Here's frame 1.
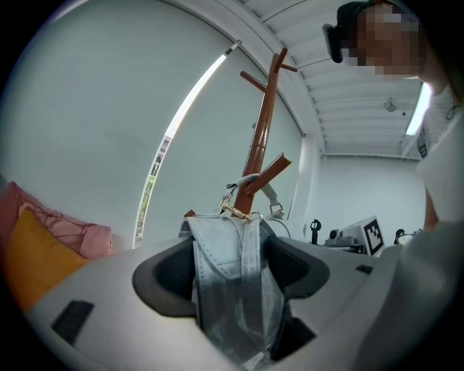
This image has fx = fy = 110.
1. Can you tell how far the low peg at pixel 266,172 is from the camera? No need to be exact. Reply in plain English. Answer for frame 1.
130 mm, roughly.
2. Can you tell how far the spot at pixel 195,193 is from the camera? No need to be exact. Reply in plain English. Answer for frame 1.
Somewhere near 573 mm.
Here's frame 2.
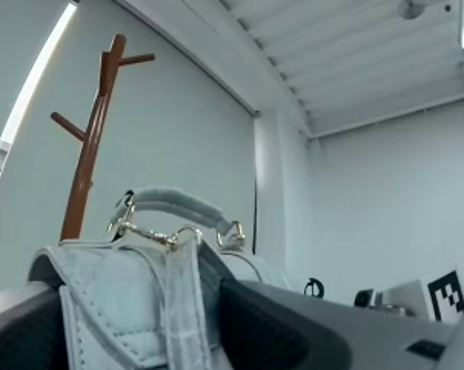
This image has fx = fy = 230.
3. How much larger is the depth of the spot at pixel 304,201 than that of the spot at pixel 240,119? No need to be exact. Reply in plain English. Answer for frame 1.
780 mm more distance.
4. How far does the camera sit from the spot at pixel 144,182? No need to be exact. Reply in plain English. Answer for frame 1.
The camera is 414 mm from the spot at pixel 144,182.
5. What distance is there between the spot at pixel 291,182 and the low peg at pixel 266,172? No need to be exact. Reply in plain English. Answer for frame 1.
Looks like 1535 mm.
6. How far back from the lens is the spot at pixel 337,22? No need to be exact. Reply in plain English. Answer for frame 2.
Roughly 1697 mm.
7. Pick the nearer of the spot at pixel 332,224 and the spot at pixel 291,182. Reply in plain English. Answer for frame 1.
The spot at pixel 291,182 is closer.
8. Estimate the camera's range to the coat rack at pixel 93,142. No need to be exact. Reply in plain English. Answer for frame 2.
371 mm.
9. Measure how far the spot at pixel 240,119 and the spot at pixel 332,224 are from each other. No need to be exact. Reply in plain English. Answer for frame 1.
2746 mm
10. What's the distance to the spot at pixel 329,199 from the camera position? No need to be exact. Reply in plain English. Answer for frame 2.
Depth: 2819 mm.
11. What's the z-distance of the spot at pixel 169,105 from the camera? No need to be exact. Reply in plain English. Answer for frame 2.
Looks like 1260 mm.
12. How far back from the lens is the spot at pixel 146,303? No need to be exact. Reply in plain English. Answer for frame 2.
75 mm from the camera.
